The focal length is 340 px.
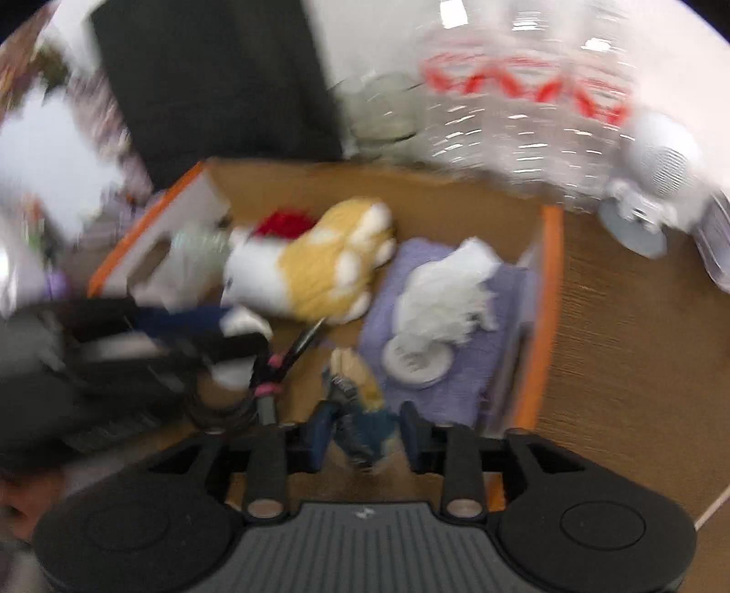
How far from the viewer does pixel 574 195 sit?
0.896 ft

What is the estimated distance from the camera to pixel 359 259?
0.212 meters

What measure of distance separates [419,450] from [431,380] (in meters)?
0.106

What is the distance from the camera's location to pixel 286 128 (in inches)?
10.39

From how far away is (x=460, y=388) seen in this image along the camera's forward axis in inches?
7.65

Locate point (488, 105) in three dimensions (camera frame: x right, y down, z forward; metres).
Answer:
(0.101, -0.186, 0.224)

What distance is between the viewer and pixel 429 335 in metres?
0.195

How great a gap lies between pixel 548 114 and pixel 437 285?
18.0cm

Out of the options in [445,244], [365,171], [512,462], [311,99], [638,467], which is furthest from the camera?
[311,99]

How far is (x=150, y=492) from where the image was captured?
2.08 inches

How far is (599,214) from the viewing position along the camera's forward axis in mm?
269

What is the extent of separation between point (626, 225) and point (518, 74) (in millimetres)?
175

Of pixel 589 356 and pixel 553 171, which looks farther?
pixel 553 171

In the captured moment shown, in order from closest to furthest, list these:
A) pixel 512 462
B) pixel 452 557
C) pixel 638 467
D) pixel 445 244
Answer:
pixel 452 557, pixel 512 462, pixel 638 467, pixel 445 244

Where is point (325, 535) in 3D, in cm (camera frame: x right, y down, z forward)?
(-0.7, 3.5, 4.9)

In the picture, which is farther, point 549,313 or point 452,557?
point 549,313

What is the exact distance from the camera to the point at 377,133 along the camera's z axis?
29.2 cm

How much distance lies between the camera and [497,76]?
0.198 metres

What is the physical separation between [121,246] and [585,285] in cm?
39.7

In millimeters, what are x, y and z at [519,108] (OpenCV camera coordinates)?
(124, -180, 214)

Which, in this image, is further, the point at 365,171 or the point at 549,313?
the point at 365,171

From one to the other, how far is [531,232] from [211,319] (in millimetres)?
212

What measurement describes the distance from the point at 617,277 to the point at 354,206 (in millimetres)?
228
